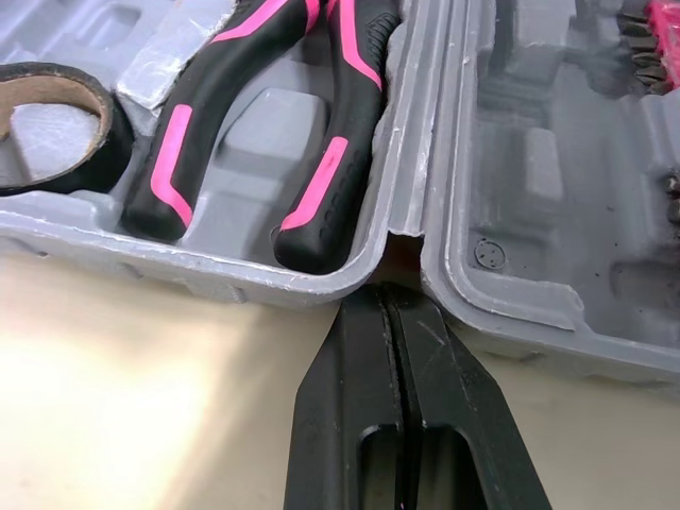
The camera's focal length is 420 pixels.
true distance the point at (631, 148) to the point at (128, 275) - 14cm
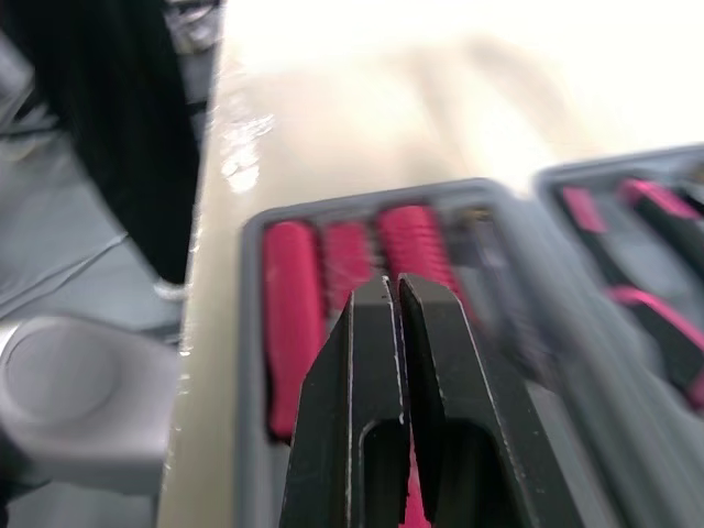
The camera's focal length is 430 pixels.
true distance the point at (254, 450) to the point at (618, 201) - 18cm
